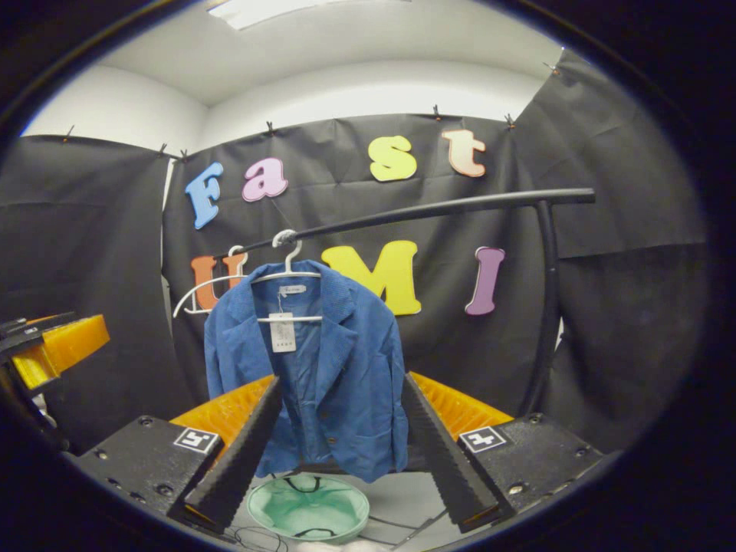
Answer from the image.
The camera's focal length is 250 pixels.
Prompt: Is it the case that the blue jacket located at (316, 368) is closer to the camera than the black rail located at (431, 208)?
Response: No

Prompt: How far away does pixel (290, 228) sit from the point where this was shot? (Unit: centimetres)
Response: About 93.9 cm

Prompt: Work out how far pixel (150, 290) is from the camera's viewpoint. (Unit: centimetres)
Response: About 78.4 cm

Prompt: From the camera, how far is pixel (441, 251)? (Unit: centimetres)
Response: About 91.2 cm

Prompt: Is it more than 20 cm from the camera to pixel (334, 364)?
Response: Yes

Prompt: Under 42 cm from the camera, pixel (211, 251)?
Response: No

